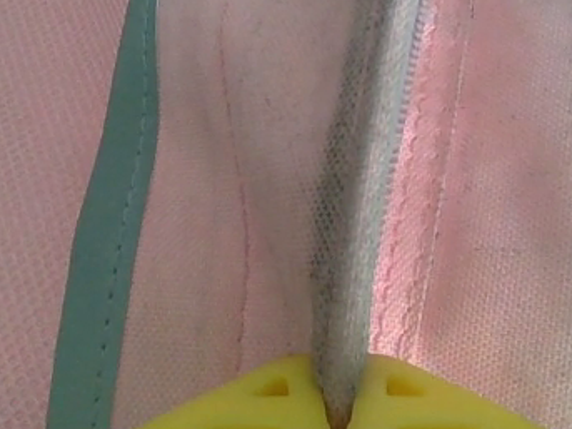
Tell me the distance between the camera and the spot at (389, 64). 95 mm
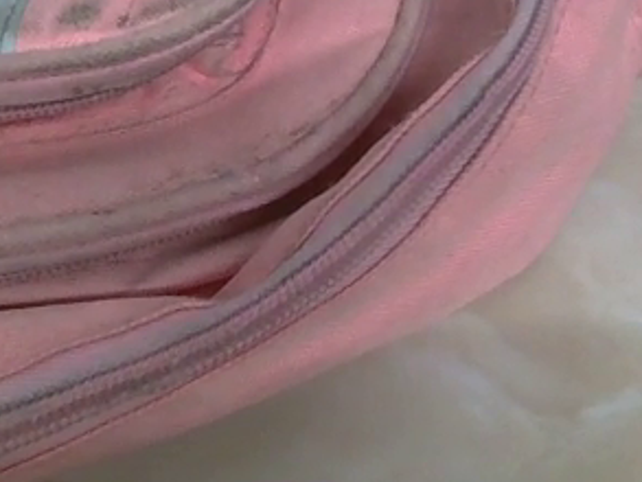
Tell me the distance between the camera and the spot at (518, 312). 182 mm
